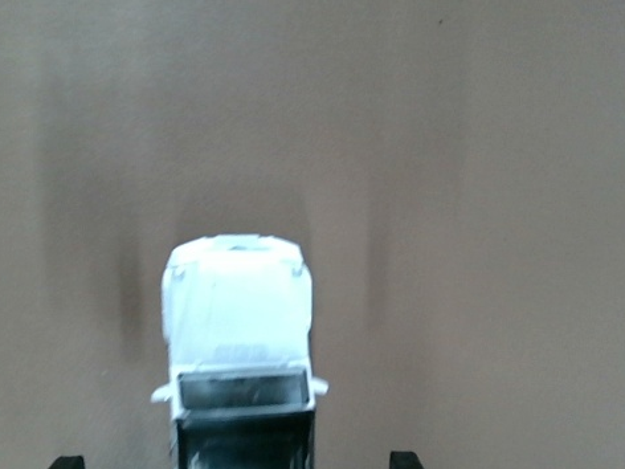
Operator: Depth estimate for the jeep at column 240, row 346, please. Give it in centimeters. Round it. Reply in plain English.
Robot: About 17 centimeters.
Operator: How much more distant than the surface at column 17, row 174 is the surface at column 563, row 77 in centimeters? Round it. Reply in plain English.
Robot: 4 centimeters, approximately.
Operator: Guess how far the surface at column 228, row 274 is from the lens. Give it in centimeters. Round it. Reply in plain English.
Robot: Approximately 17 centimeters.
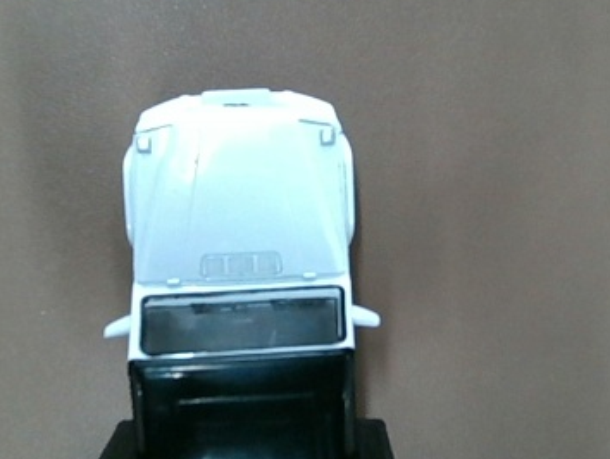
Operator: Depth estimate for the surface at column 600, row 294, please. Give it in centimeters. Round it. Reply in plain English.
Robot: About 18 centimeters.
Operator: How much more distant than the white hood at column 238, row 213 is the surface at column 605, row 157 in centimeters? Round it. Reply in plain English.
Robot: 3 centimeters, approximately.
Operator: Guess how far the surface at column 436, row 421 is from the lens. Give it in centimeters. Round it. Reply in plain English.
Robot: Approximately 19 centimeters.
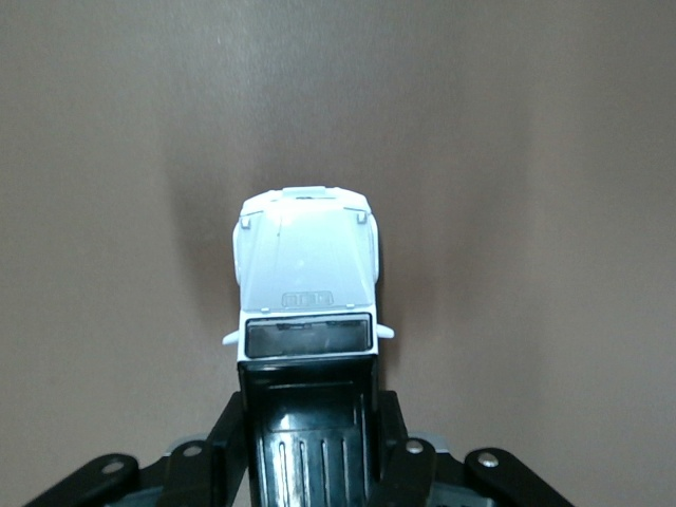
Operator: Depth estimate for the jeep at column 305, row 268, please. Give it in centimeters. Round it. Reply in plain English.
Robot: About 14 centimeters.
Operator: Guess how far the surface at column 99, row 421 is from the lens. Give it in centimeters. Round it. Reply in plain English.
Robot: Approximately 18 centimeters.
